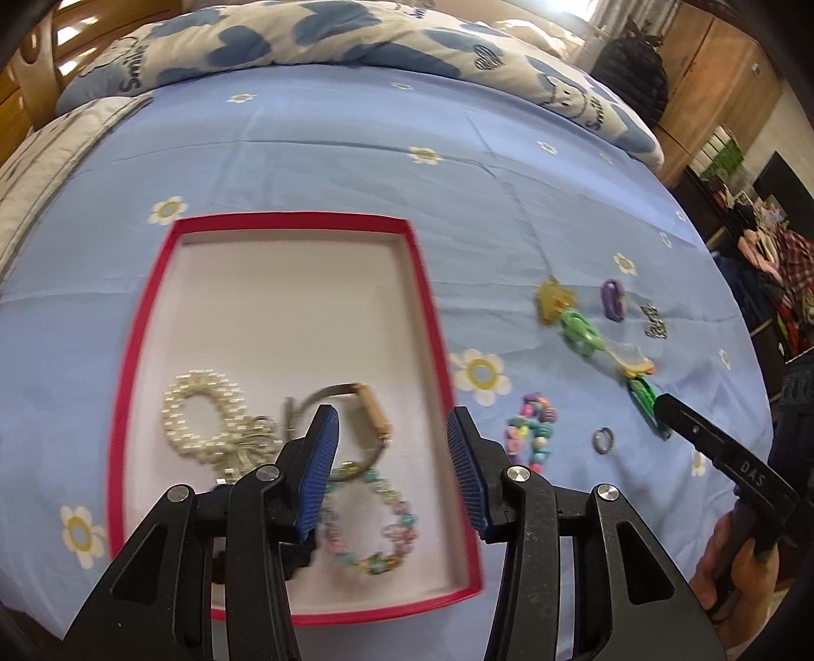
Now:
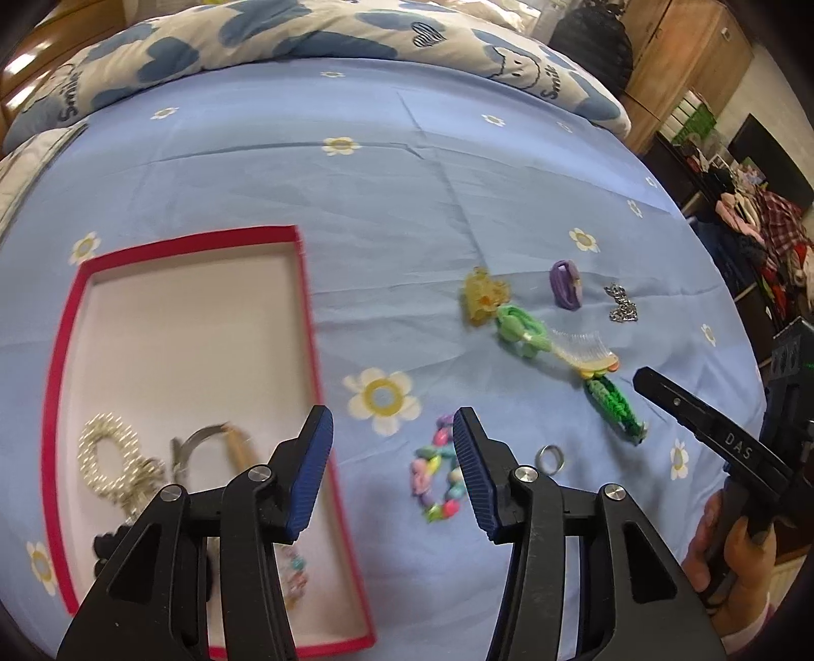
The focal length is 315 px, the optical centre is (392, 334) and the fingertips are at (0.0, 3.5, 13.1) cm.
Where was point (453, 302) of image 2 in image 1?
[529, 303]
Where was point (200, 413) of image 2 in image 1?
[314, 376]
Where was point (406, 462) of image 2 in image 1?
[501, 429]
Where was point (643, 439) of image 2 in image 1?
[670, 436]
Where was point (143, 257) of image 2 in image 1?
[243, 225]
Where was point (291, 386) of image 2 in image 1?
[405, 358]
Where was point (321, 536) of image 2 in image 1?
[432, 493]
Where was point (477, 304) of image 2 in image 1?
[551, 306]
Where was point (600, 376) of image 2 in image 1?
[639, 376]
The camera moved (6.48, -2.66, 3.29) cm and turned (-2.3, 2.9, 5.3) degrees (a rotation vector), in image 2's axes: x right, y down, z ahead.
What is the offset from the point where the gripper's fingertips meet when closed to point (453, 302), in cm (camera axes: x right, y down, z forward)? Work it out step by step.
Match in image 1: (529, 303)
Lens distortion: too large to triangulate
Estimated depth ≈ 25.3 cm
Right of the camera = (x - centre x) × depth / focal length = (453 - 392) × 25.3 / 315 = 4.9 cm
Down from the camera = (y - centre y) × depth / focal length = (302 - 334) × 25.3 / 315 = -2.6 cm
From the fingertips = (right, down, depth) - fingertips = (4.9, -2.6, 25.3) - (0.0, 3.5, 13.1) = (4.9, -6.1, 12.2) cm
Between the fingers? no
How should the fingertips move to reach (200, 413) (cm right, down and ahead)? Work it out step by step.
Match in image 1: (314, 376)
Lens distortion: too large to triangulate
Estimated depth ≈ 17.1 cm
Right of the camera ≈ -12.3 cm
Down from the camera ≈ 5.1 cm
From the fingertips = (right, down, depth) - fingertips = (-12.3, 5.1, 17.1) - (0.0, 3.5, 13.1) = (-12.3, 1.6, 4.0) cm
Between the fingers? no
